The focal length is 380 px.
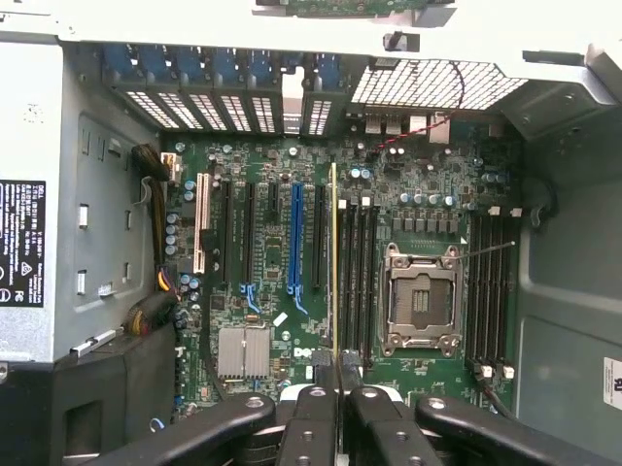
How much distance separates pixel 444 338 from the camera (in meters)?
0.345

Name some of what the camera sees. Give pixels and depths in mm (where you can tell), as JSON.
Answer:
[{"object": "ram", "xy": [335, 263]}, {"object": "processor socket", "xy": [419, 300], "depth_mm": 346}]

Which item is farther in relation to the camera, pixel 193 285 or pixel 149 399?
pixel 193 285

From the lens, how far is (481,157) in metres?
0.352

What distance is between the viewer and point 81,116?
8.30 inches

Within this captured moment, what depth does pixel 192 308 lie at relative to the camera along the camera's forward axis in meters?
0.340

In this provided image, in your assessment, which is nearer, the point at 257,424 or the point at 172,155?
the point at 257,424

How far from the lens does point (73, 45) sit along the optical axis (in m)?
0.201

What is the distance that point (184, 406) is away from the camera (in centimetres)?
34.0

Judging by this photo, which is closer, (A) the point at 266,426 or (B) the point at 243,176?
(A) the point at 266,426

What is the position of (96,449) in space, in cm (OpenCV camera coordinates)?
(-12.1, 12.0, 21.4)

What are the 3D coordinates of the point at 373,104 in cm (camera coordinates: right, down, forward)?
(5.2, -10.9, 31.1)

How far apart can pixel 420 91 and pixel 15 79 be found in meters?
0.248

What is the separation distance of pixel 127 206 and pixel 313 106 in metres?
0.153

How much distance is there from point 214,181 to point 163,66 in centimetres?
12.1

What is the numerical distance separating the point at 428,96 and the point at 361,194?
9.7 centimetres

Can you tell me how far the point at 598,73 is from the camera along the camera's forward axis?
21.5 cm

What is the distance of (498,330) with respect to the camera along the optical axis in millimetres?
351
